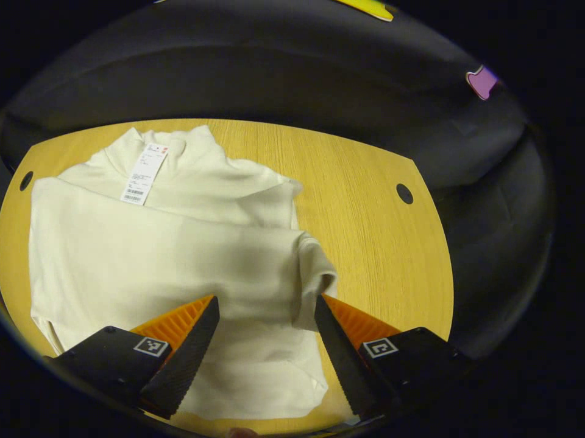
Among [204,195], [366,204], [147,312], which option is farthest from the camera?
[366,204]

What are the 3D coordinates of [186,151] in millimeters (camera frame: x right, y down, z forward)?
(-150, -113, 235)

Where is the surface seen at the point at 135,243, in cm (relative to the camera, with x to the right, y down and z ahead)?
(-17.8, 3.2, 16.8)

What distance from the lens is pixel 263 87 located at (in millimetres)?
236

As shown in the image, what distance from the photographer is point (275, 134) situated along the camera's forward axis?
0.31 m

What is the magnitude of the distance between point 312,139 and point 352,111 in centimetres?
10.6

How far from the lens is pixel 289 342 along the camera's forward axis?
176 mm

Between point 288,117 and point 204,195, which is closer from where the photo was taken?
point 204,195

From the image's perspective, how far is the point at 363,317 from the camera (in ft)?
0.35

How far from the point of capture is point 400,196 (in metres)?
0.35

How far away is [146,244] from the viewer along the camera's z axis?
0.570 ft

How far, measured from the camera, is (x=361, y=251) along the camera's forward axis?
0.26 m

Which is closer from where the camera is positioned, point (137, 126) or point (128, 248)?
point (128, 248)

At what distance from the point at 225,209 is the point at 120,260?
15.1 cm

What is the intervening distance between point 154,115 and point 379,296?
49.9 cm

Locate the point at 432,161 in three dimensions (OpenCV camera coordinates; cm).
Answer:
(40.5, -18.6, 43.0)

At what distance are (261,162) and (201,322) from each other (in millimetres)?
248

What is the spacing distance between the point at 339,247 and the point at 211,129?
293 millimetres

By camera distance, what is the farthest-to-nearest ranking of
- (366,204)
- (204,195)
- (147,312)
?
(366,204) > (204,195) > (147,312)

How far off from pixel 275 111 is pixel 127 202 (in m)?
0.29

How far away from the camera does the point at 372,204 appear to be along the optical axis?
1.025ft

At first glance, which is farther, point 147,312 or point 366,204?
point 366,204

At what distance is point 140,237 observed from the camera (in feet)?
0.56
